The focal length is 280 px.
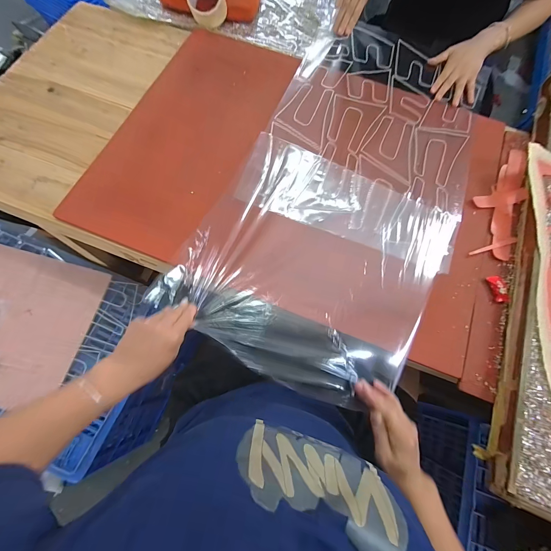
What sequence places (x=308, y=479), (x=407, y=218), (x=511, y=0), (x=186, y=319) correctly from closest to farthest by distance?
(x=308, y=479)
(x=186, y=319)
(x=407, y=218)
(x=511, y=0)

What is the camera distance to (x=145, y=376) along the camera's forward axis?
35.3cm

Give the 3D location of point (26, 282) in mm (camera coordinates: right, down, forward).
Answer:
(-696, 18, 783)

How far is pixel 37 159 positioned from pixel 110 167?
16.8 centimetres

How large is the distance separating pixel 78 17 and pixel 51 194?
0.545m

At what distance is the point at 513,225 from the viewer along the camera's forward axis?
55.8cm

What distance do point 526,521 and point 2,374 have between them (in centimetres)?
132.5

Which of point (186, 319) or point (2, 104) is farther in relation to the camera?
point (2, 104)

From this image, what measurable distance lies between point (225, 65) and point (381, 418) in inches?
31.15

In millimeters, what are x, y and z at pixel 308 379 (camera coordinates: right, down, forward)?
(52, 162, 437)

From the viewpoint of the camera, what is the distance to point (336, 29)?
2.233ft

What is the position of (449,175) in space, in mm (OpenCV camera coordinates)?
(370, -213, 584)

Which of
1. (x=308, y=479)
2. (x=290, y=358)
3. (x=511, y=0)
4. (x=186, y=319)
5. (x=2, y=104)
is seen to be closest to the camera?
(x=308, y=479)

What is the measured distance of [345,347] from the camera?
0.447 m

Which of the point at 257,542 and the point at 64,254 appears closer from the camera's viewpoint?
the point at 257,542

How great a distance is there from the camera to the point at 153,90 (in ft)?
2.068

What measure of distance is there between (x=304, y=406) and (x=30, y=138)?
0.785m

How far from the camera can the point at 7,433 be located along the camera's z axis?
0.279 metres

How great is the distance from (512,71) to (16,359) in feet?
9.466

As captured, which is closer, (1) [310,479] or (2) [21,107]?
(1) [310,479]

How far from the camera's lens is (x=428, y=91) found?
0.658 m

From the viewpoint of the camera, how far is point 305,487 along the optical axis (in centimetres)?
23.8

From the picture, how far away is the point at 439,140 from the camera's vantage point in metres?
0.610
